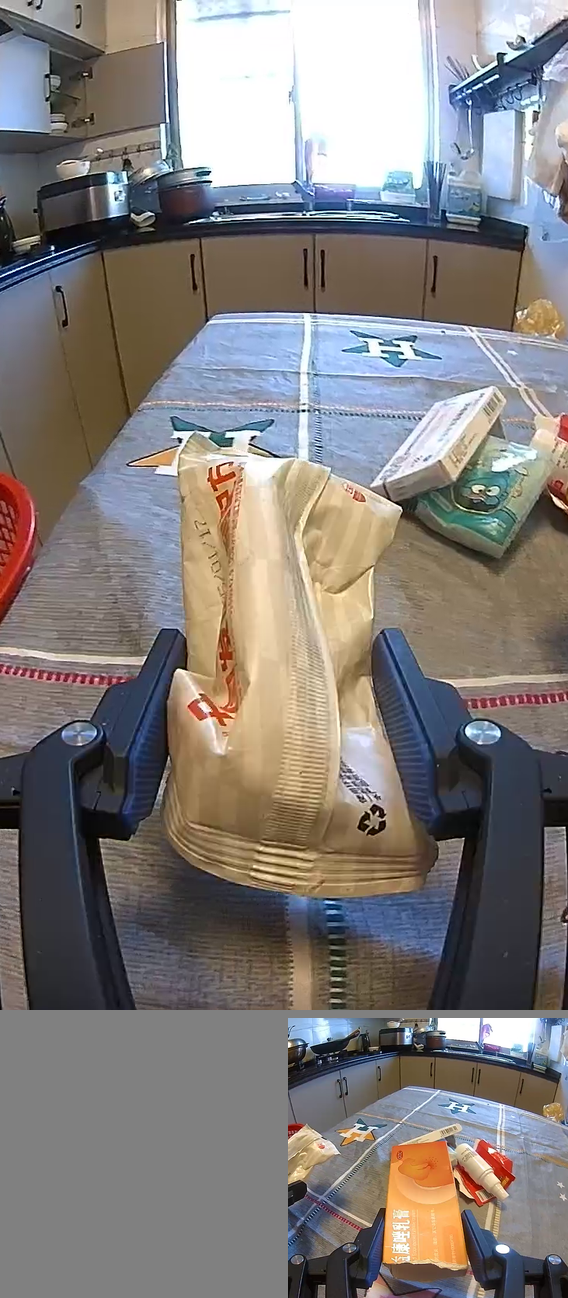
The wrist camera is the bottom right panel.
What's the z-distance of the orange box near [423, 1198] from the camera (centimeters)? Number only. 11.6
Give your best guess for how wide the orange box near [423, 1198] is. Measure in centimeters. Number only. 4.5
